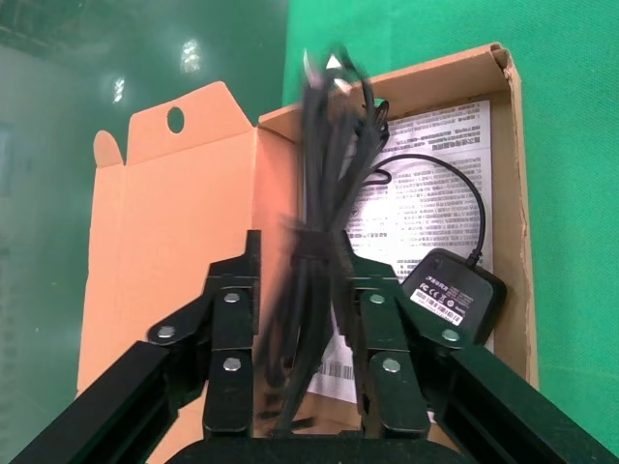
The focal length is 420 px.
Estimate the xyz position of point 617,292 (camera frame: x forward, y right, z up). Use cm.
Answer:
(22.4, 15.4, -3.0)

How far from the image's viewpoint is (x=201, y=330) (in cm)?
10.8

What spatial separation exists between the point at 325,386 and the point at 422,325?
21.5cm

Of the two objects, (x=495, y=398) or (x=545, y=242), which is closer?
(x=495, y=398)

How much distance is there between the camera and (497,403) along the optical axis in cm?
9.0

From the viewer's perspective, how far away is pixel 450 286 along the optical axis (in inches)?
9.54

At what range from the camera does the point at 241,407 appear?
0.081 m

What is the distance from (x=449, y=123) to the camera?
277 millimetres

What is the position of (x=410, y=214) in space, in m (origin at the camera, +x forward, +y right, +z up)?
(0.284, 0.066, 0.012)

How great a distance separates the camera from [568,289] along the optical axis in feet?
0.772

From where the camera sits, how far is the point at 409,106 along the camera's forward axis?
284 mm

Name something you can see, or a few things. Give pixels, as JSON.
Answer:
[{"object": "data cable", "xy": [324, 221]}]

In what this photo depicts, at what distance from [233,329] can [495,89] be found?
9.06 inches

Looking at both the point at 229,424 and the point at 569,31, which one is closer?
the point at 229,424

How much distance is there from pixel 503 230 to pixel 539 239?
0.018 meters

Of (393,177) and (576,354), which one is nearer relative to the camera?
(576,354)

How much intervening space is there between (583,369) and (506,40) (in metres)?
0.191

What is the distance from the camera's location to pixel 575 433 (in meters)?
0.083
